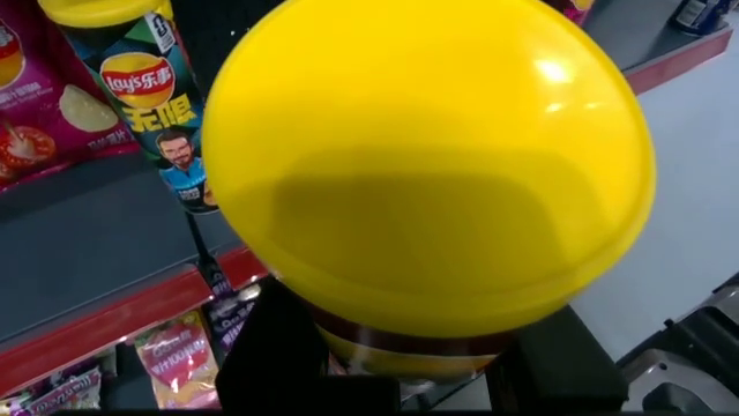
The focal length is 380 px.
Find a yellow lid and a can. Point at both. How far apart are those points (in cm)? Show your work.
Yellow lid: pixel (98, 16), depth ≈ 22.0 cm
Can: pixel (119, 30), depth ≈ 23.2 cm
Offset in the image plane ≈ 0.4 cm
Depth offset = 23.2 − 22.0 = 1.2 cm
Total distance = √(offset in the image plane² + depth offset²) = √(0.4² + 1.2²) = 1.3 cm
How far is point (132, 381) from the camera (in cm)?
67.1
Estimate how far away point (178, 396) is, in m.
0.65
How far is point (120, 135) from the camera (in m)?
0.41
